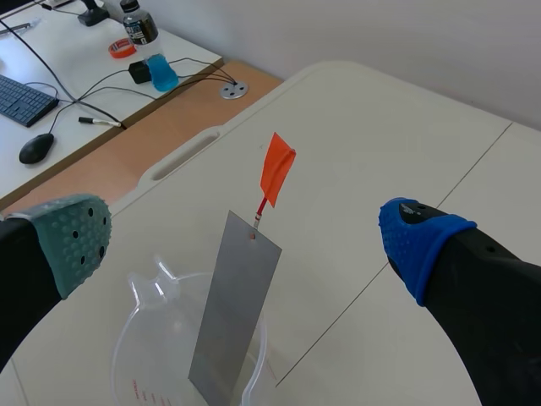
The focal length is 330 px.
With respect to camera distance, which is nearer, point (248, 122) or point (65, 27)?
point (248, 122)

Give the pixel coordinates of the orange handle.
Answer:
[277, 173]

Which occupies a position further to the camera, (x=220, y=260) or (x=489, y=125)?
(x=489, y=125)

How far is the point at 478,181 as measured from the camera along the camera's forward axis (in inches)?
13.01

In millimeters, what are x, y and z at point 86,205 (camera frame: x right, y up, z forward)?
(-56, -1, 97)

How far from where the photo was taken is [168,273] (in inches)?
9.19

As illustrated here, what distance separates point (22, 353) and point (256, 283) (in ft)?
0.866

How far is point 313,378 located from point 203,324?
97mm

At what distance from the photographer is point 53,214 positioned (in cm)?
8.5

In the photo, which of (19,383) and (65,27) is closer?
(19,383)

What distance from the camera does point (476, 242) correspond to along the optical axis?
0.263ft

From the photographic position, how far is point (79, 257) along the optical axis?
0.310 feet

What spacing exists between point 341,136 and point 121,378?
0.323 metres

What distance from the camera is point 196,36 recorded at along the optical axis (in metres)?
1.030

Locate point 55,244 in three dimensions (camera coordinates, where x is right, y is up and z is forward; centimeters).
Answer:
(-5.8, -1.2, 8.6)

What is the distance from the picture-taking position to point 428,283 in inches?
3.63

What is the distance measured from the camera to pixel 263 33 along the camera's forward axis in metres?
0.783

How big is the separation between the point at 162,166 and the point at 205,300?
233 millimetres
